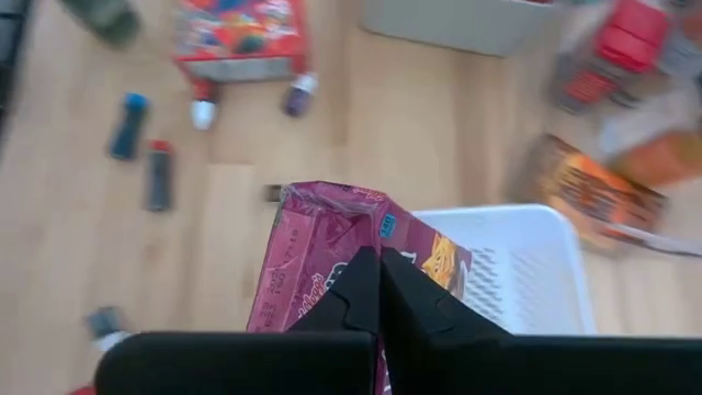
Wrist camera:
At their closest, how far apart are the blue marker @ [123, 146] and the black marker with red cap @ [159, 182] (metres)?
0.02 m
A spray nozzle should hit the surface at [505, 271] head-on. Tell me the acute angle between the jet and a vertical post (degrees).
5°
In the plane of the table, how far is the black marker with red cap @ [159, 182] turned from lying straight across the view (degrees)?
83°
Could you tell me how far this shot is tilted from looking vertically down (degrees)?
14°
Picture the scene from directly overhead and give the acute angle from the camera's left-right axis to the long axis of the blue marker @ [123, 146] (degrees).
83°
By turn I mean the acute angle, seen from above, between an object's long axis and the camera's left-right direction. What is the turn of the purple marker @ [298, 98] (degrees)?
64°
